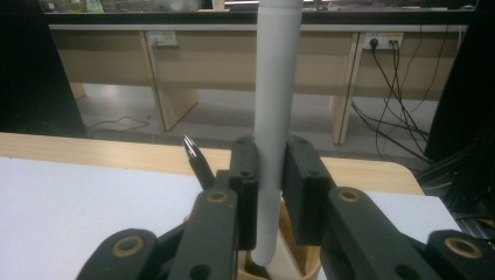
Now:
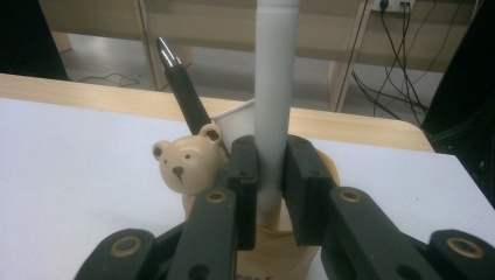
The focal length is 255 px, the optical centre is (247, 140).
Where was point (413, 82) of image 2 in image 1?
[411, 111]
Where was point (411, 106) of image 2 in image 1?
[411, 134]
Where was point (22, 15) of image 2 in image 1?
[47, 74]
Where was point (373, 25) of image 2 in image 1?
[365, 61]
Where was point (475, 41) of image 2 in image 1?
[462, 74]
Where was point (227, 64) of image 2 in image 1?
[231, 102]
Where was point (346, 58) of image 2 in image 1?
[343, 92]
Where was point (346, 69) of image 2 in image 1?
[345, 102]
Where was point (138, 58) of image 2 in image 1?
[147, 101]
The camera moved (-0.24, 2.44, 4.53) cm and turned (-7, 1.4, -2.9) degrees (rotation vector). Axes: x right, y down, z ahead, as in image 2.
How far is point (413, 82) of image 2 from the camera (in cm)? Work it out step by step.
Match in image 1: (411, 111)
Lens distortion: small
Corrected for the turn = (411, 111) rotated by (7, -1.4, 2.9) degrees = (407, 88)
Shift in x = 407 - 413 = -6 px, too small to triangulate
Estimated depth ≈ 181.6 cm
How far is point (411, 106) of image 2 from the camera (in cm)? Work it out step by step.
Match in image 1: (411, 134)
Lens distortion: small
Corrected for the turn = (411, 134) rotated by (7, -1.4, 2.9) degrees = (405, 111)
Shift in x = 405 - 411 = -6 px, too small to triangulate
Estimated depth ≈ 165.8 cm
